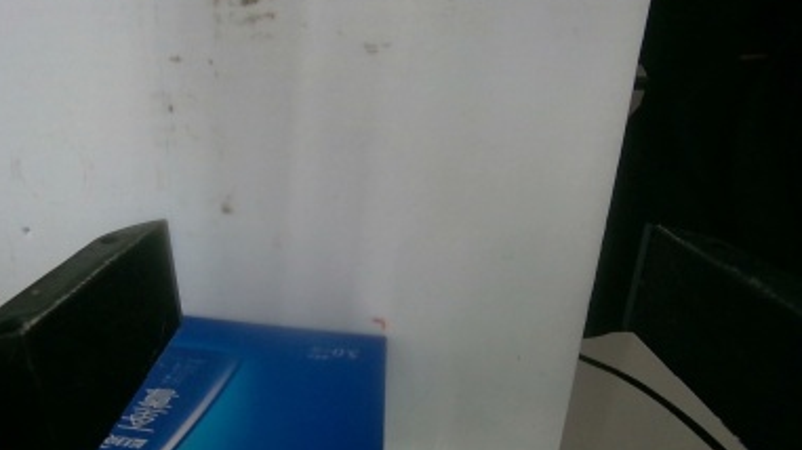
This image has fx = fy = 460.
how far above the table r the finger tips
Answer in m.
0.194 metres
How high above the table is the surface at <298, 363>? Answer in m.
0.046 metres
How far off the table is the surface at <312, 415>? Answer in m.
0.093 metres
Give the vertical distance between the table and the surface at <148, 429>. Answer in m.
0.119 metres
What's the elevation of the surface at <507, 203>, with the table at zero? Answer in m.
0.000 metres
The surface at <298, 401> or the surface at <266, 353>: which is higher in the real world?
The surface at <298, 401>
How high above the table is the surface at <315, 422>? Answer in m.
0.099 metres
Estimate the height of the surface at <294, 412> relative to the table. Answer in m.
0.092 metres
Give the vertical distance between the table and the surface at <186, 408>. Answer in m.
0.100 metres
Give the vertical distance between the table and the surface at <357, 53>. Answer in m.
0.000 metres
